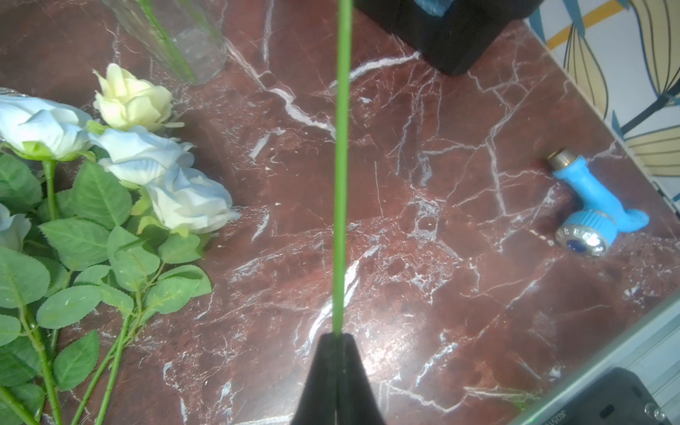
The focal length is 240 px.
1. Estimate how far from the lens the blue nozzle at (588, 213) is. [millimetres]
approx. 241 mm
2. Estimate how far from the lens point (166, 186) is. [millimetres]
approx. 202 mm
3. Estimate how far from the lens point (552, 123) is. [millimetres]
approx. 283 mm
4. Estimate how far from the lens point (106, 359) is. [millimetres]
approx. 240 mm
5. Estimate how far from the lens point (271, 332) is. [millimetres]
approx. 248 mm
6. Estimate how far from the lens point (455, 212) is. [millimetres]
approx. 268 mm
